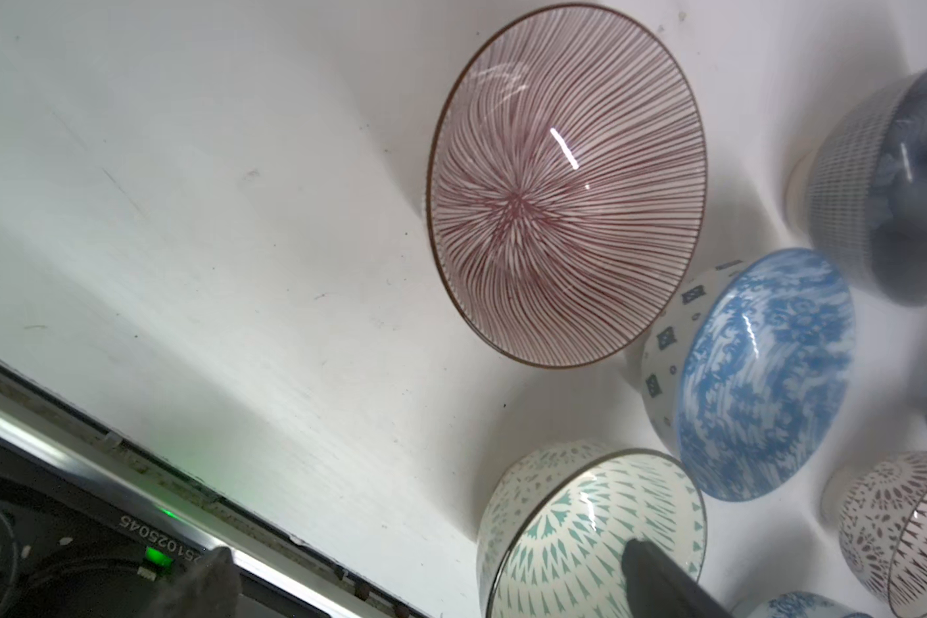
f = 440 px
Distance from the jaw tips to the blue damask bowl at [775, 340] along the approach axis? Measure in centimetres.
Around 15.3 centimetres.
The blue damask bowl at [775, 340] left of the gripper? Write 1 for yes and 0 for no.
0
How far to go forward till I'm level with the green lattice bowl at [586, 496]? Measure in centimetres.
Around 11.4 centimetres.
Looking at the image, is the green lattice bowl at [586, 496] situated on the gripper's left or right?
Right.
